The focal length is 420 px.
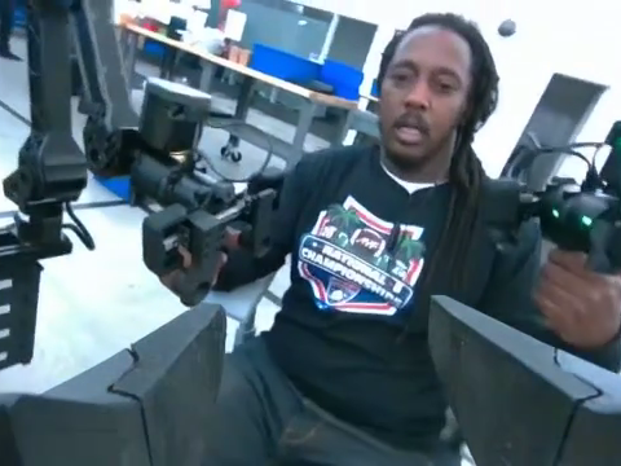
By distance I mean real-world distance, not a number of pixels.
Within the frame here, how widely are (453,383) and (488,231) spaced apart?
0.657m

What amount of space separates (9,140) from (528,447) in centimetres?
384.8

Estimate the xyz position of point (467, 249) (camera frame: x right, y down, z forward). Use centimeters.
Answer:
(25.4, 2.7, 69.4)

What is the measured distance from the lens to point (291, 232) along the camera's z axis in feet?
2.626

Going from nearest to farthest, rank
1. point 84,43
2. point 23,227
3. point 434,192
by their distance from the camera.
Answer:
1. point 84,43
2. point 23,227
3. point 434,192

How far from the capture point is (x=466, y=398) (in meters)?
0.089

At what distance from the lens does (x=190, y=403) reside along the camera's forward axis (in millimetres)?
77

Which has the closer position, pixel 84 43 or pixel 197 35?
pixel 84 43

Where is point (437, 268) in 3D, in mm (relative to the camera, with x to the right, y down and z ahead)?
(207, 58, 696)

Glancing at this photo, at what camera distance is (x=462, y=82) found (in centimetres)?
65.8

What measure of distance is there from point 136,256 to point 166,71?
246.3 cm

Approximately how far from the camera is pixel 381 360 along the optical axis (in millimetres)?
711

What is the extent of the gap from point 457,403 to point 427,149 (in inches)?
25.83

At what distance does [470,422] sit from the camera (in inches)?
3.46

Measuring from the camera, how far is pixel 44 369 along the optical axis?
140.3 centimetres

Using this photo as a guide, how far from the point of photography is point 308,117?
3.205 meters

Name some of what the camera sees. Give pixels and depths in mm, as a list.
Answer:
- seated person [387, 260]: 722 mm

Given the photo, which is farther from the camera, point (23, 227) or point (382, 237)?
point (382, 237)
